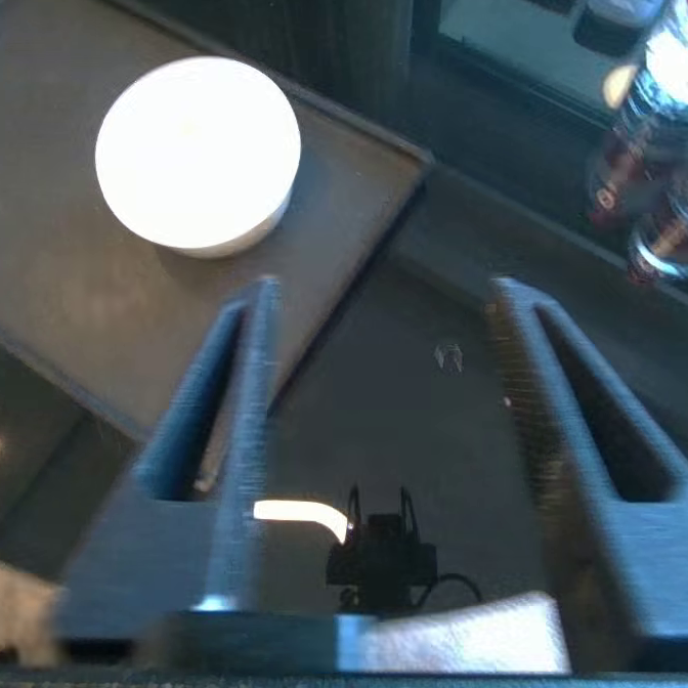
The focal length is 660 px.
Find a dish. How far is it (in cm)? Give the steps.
Position in the image: (199, 157)
Endpoints: (105, 117), (291, 189)
Span in pixels = √((291 - 105)² + (189 - 117)²) = 199 px
True span ≈ 12.4 cm
Distance from the camera = focal length · true span / span in pixels = 660 · 12.4 / 199 = 41.1 cm
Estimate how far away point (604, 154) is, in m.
0.427
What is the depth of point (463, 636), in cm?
72.7
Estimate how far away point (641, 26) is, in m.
0.437
